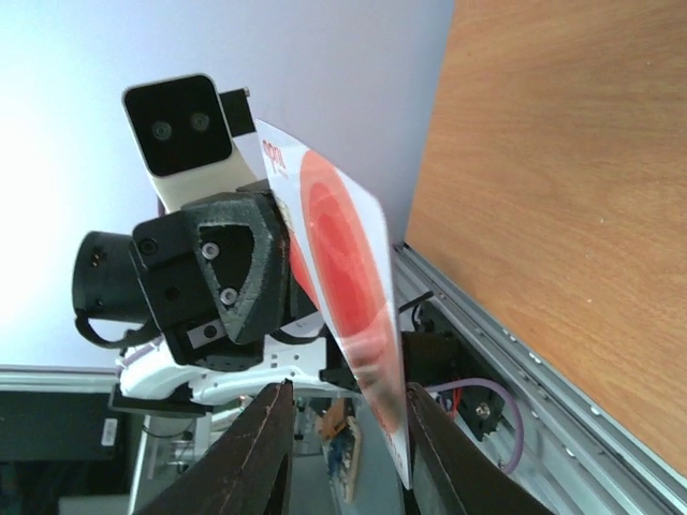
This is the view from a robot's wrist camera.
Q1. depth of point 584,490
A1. 30.4 cm

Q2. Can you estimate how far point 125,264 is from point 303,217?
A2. 19.7 cm

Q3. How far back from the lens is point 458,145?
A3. 54.0 cm

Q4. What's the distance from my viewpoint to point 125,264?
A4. 25.5 cm

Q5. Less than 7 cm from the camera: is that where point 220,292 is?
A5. nope

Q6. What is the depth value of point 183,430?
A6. 87.0 cm

